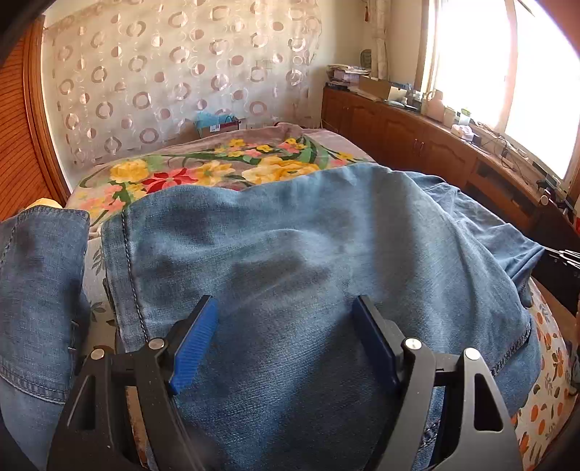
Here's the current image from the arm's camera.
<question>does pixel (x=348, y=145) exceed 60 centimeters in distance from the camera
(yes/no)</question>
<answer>Yes</answer>
